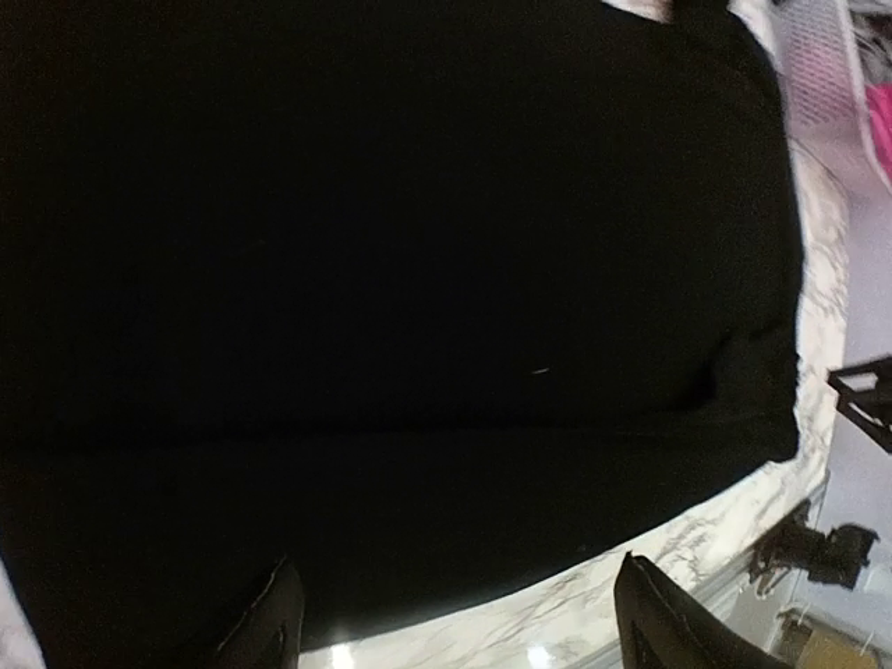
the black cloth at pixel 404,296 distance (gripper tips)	0.15 m
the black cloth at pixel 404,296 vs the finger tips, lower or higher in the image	higher
